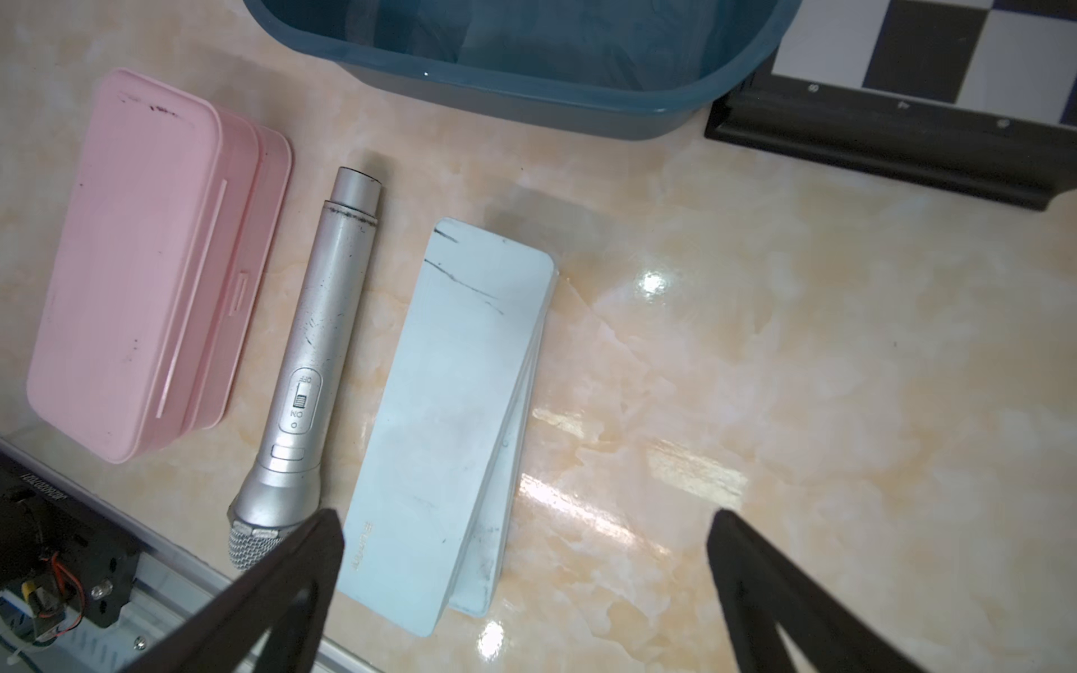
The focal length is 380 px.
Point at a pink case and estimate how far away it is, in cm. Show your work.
Position in the image: (177, 192)
Endpoints: (104, 458), (202, 100)
Size in the image = √((202 − 104)² + (458 − 100)²) = 371 px
True size ≈ 19.8 cm
Depth = focal length × true size / size in the image = 380 × 19.8 / 371 = 20.3 cm
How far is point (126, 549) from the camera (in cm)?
28.3
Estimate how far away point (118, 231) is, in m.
0.208
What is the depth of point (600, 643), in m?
0.228
